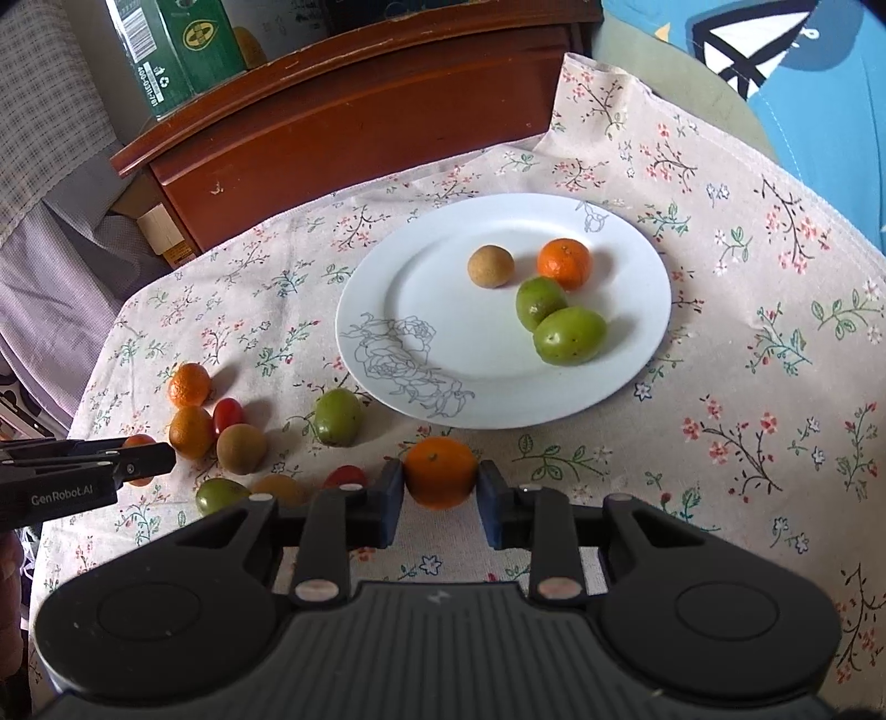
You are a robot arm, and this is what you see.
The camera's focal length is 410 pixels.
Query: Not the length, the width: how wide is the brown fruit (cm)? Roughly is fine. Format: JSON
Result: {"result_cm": 3}
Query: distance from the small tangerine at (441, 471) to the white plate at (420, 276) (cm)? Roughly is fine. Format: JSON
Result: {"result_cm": 18}
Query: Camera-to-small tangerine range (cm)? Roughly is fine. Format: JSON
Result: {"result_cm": 13}
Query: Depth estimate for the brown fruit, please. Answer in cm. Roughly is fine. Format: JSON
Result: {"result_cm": 24}
